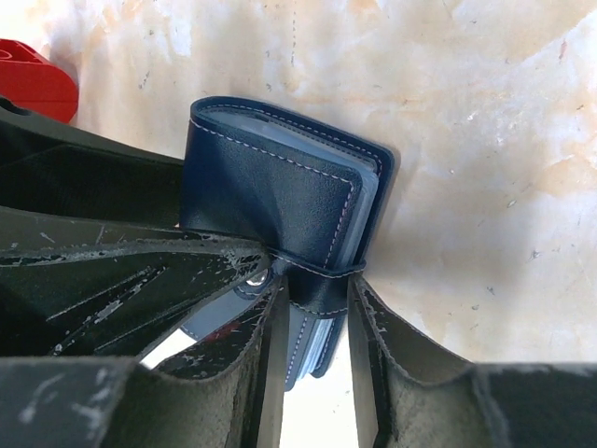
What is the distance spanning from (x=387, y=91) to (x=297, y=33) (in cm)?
4.1

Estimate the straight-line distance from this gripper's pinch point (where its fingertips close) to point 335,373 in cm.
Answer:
5.2

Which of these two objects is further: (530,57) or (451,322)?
(451,322)

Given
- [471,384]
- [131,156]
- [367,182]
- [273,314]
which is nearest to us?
[471,384]

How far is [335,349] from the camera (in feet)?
0.56

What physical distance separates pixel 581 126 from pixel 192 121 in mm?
121

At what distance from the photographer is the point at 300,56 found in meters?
0.15

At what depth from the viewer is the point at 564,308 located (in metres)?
0.12

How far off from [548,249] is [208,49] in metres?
0.15

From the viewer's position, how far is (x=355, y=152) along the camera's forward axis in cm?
13.5

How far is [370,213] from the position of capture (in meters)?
0.14

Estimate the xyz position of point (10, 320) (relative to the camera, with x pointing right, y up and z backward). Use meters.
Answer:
(-0.075, -0.025, -0.111)

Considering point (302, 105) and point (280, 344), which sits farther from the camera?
point (302, 105)

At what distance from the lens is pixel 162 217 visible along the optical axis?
17.3cm

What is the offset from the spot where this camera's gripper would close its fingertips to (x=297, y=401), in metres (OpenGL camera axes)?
(-0.009, -0.064, -0.045)

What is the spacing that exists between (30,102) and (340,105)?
16.6 cm

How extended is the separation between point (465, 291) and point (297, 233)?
6.0 cm

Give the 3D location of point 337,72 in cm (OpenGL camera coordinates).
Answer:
(1.4, 5.3, -13.9)

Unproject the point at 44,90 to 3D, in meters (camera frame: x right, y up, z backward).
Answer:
(-0.129, 0.068, -0.215)

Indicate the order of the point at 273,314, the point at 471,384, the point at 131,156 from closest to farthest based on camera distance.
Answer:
the point at 471,384 < the point at 273,314 < the point at 131,156

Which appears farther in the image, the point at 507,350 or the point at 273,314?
the point at 507,350

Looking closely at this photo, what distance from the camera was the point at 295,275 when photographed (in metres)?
0.14

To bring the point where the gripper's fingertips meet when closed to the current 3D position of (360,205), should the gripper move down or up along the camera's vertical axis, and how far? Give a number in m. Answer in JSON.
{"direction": "up", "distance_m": 0.027}

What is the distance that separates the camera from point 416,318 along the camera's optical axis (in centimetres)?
14.5

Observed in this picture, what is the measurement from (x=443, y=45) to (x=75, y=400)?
0.408ft

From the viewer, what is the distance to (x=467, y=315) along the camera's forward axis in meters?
0.13

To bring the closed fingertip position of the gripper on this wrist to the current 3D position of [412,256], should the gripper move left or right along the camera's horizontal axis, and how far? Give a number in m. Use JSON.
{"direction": "right", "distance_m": 0.032}
